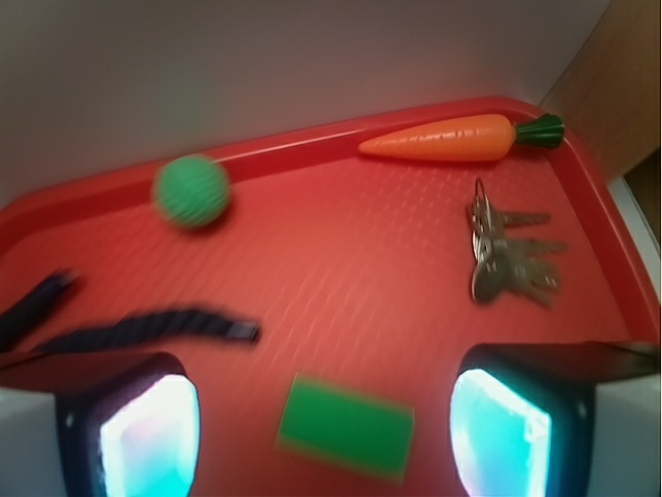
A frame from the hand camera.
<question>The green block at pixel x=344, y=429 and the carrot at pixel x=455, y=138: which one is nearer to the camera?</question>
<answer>The green block.</answer>
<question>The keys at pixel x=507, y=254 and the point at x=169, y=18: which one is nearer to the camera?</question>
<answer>The point at x=169, y=18.</answer>
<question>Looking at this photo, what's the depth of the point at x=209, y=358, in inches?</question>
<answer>Around 7.2 in.</answer>
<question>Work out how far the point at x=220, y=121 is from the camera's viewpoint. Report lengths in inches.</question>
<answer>Around 7.6 in.</answer>
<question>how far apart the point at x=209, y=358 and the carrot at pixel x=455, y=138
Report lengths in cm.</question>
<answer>Around 19.1 cm.</answer>
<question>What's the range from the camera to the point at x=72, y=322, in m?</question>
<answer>Around 0.189 m.</answer>
